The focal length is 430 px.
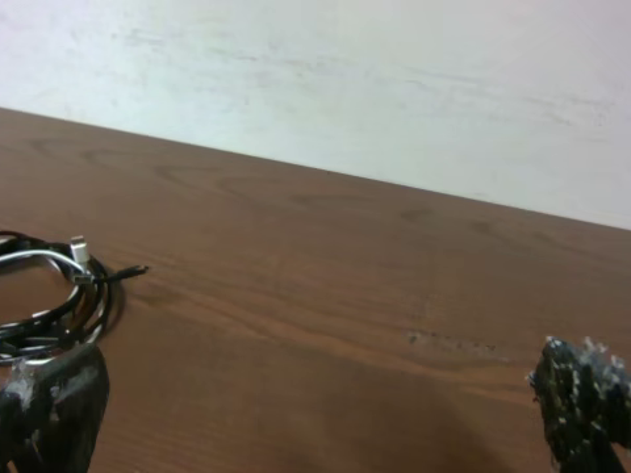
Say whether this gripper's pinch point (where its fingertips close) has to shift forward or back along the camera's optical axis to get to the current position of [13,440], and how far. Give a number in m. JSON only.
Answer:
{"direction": "back", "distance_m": 0.029}

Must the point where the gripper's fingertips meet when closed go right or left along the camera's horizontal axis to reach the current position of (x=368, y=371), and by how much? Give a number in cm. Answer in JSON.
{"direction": "right", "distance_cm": 4.0}

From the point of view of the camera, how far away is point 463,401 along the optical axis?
305 millimetres

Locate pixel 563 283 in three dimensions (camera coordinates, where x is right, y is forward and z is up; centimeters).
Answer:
(25.9, 44.5, -4.9)

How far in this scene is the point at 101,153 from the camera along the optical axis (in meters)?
0.60

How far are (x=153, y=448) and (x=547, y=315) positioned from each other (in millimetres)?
349

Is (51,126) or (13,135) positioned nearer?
(13,135)

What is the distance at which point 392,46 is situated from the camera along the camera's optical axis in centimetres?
53.2

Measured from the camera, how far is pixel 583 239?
534 millimetres

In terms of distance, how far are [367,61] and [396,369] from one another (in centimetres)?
39.7

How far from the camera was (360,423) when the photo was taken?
28.0cm

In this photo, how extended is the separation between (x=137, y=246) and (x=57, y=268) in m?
0.07

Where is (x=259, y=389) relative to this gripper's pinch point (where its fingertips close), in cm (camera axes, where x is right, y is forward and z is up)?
(-3.8, 20.0, -7.1)

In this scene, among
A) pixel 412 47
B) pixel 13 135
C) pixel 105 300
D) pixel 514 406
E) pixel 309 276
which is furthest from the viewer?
pixel 13 135

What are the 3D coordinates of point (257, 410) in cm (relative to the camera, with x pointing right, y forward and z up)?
(-3.9, 28.0, -11.5)

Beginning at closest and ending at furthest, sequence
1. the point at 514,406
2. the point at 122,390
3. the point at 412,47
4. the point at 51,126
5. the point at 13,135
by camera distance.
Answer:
the point at 122,390
the point at 514,406
the point at 412,47
the point at 13,135
the point at 51,126

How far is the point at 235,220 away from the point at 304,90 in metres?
0.22

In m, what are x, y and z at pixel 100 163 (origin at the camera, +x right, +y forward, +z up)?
(-0.288, 0.566, 0.098)

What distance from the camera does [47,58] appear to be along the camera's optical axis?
64.3cm

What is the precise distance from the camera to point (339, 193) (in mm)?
568

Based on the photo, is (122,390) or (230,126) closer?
(122,390)

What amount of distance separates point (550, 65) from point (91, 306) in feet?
1.80

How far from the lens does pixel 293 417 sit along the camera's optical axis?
0.28m

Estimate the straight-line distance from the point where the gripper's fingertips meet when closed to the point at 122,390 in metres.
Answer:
0.23

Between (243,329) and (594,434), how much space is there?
28.8cm

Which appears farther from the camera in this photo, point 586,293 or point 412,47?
point 412,47

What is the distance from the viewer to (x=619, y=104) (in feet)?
1.67
